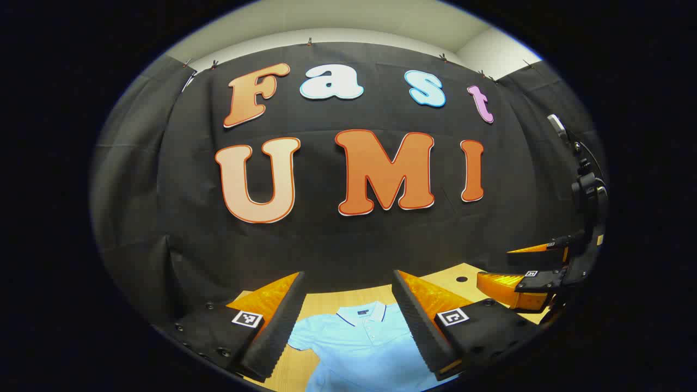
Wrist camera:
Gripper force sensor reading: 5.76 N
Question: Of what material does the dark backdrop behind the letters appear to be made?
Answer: The backdrop appears to be made of fabric.

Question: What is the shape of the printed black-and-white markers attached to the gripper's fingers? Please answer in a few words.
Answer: Square

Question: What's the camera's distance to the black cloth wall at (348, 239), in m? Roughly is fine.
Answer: 0.60 meters.

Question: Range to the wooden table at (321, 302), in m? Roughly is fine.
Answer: 0.58 meters.

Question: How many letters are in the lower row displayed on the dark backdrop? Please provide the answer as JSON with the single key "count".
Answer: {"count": 3}

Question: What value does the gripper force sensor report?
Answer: The gripper force sensor reports 5.76 N.

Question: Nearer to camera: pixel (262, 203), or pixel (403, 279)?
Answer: Pixel (403, 279).

